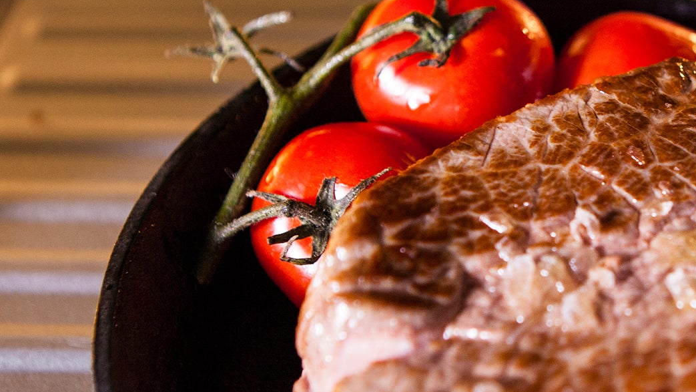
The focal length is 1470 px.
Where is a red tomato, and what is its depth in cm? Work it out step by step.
Position in the image: (466, 70)
Opposite edges: (355, 87), (549, 42)
Apparent size = √((549 − 355)² + (87 − 42)²) = 199 px
Physical size ≈ 3.9 cm
Depth = focal length × physical size ÷ apparent size = 1470 × 3.9 ÷ 199 = 28.8 cm
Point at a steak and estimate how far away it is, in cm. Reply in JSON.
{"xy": [626, 364], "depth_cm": 21.9}
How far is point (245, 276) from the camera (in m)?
0.279
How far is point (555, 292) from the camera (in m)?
0.226
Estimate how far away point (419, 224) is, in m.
0.236
